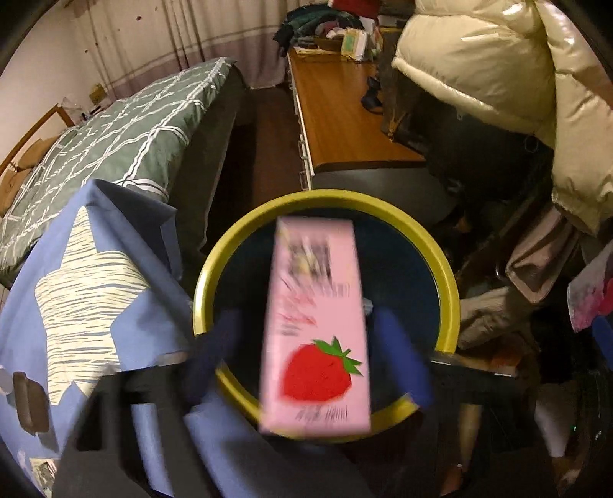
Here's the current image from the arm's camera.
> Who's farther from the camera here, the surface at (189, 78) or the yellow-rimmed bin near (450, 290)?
surface at (189, 78)
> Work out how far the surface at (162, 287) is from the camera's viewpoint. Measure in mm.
193
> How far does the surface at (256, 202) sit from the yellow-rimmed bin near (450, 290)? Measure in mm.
1226
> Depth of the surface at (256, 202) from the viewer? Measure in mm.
1292
